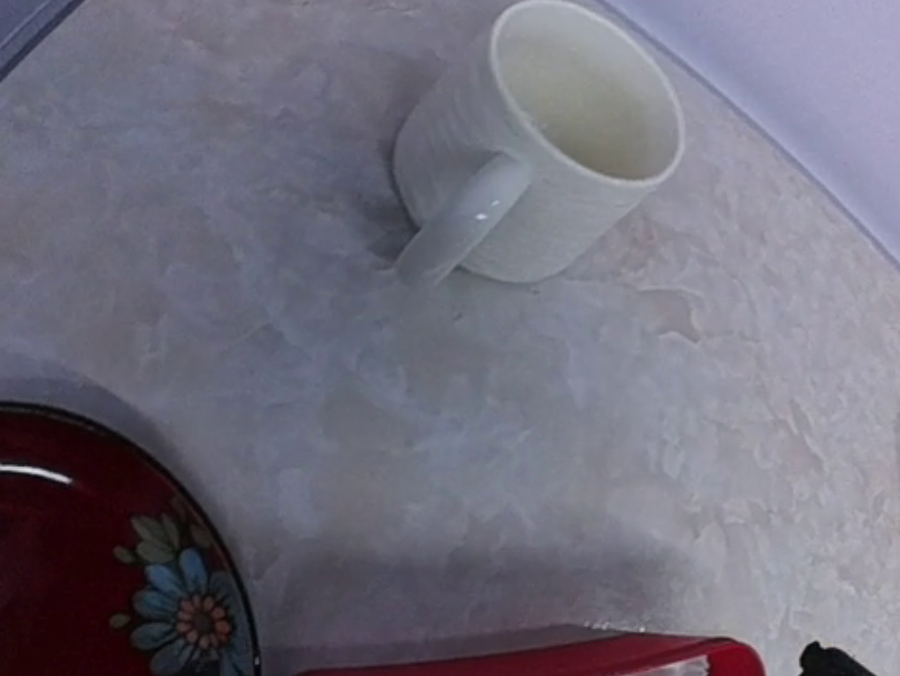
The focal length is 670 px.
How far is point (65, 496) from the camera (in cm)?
18.3
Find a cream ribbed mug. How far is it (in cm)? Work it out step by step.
Position in the image: (566, 115)
Opposite edges: (439, 80), (596, 238)
Span in pixels = √((596 − 439)² + (238 − 80)²) = 223 px
Physical span ≈ 8.9 cm
Depth = focal length × physical span / span in pixels = 670 × 8.9 / 223 = 26.7 cm
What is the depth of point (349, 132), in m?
0.280
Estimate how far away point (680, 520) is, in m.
0.310
